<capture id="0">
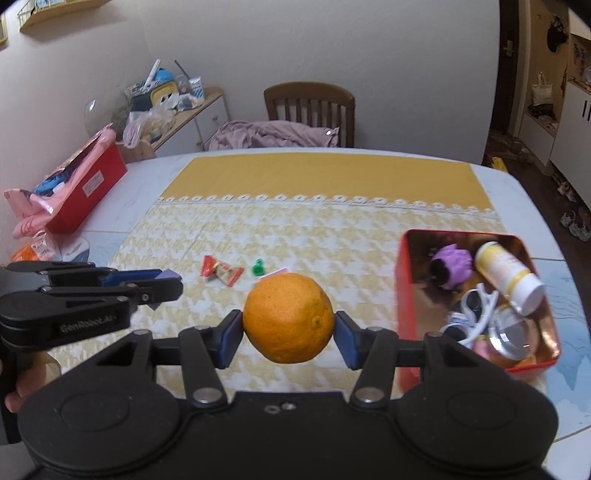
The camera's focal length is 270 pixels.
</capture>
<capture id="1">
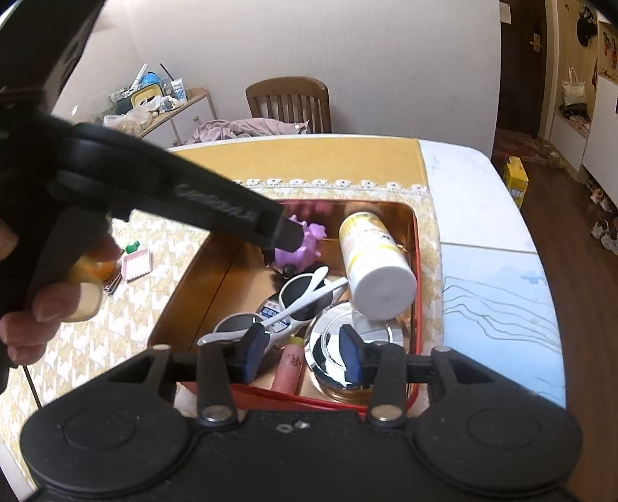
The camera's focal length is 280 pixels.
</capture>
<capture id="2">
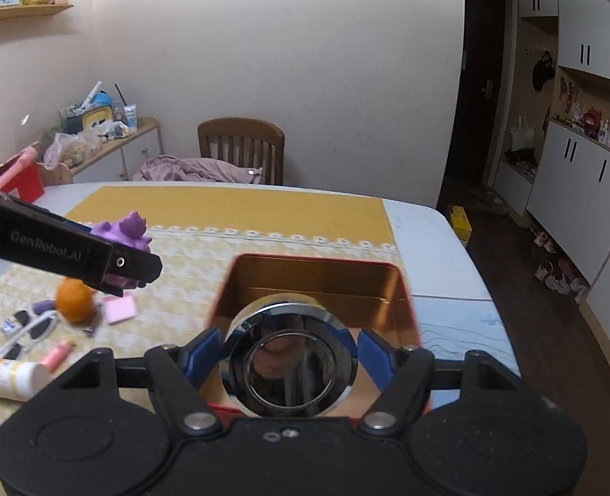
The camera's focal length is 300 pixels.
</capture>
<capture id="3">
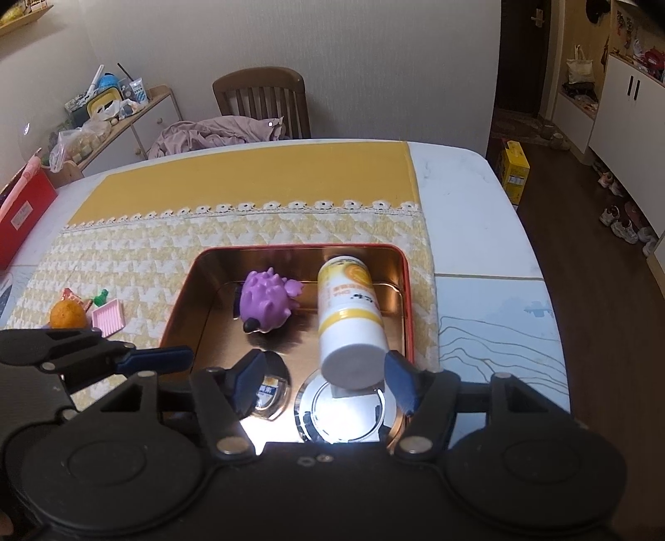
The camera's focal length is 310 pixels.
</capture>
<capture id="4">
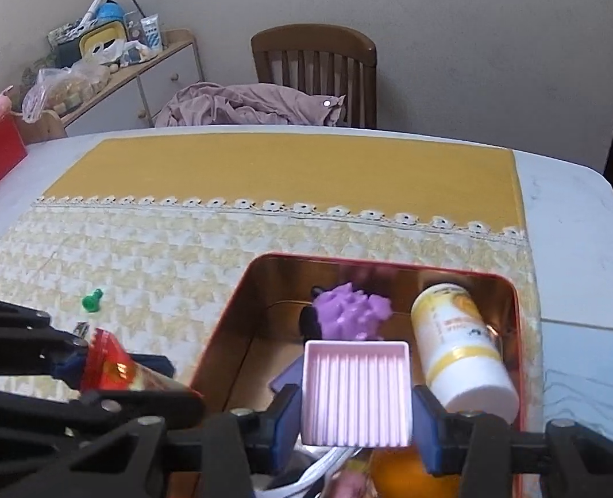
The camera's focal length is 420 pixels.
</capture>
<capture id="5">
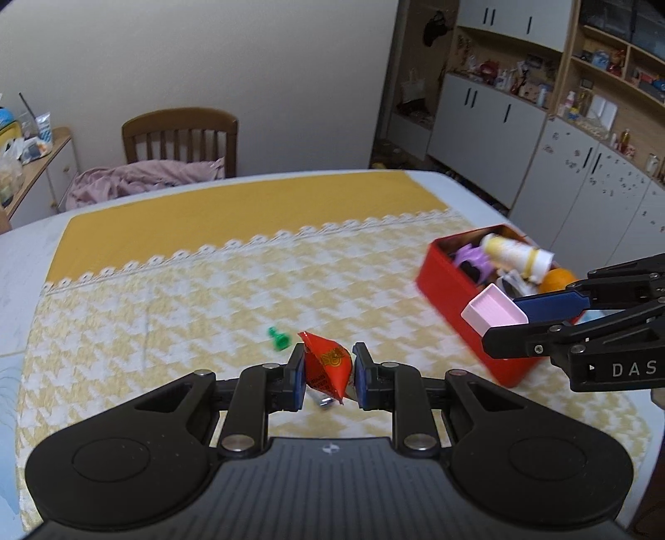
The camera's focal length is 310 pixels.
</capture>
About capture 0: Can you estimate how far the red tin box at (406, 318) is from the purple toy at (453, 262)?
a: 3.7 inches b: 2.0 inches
a: 3.7 inches
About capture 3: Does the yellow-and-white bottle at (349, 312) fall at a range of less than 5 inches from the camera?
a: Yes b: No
b: No
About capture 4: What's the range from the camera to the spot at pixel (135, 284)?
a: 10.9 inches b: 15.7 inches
b: 15.7 inches
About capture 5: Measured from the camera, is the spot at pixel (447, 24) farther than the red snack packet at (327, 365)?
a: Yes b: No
a: Yes
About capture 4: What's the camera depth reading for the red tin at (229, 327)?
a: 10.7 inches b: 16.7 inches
a: 10.7 inches
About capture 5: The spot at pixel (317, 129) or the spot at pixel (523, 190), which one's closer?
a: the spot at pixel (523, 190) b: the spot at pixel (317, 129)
b: the spot at pixel (317, 129)
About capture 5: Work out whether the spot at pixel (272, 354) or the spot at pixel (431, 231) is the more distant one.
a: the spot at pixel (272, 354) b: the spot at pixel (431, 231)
b: the spot at pixel (431, 231)
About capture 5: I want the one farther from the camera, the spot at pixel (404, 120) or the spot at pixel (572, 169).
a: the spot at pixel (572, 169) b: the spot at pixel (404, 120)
b: the spot at pixel (404, 120)
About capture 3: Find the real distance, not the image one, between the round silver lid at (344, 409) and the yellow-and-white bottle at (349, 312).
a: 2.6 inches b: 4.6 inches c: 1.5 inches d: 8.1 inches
a: 2.6 inches
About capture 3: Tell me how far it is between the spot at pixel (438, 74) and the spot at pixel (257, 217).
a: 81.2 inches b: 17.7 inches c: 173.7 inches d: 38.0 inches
d: 38.0 inches
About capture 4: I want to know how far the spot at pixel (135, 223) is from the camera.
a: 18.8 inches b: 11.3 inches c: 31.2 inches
a: 18.8 inches
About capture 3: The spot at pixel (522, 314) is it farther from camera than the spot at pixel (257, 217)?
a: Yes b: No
b: No
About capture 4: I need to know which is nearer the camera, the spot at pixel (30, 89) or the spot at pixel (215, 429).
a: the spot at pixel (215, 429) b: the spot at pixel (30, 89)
a: the spot at pixel (215, 429)
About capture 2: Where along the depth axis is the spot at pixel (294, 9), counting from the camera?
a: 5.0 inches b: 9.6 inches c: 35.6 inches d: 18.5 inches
c: 35.6 inches
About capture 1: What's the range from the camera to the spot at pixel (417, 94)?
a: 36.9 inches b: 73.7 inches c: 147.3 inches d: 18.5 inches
a: 36.9 inches
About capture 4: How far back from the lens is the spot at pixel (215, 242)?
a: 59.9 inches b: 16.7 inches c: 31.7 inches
b: 16.7 inches
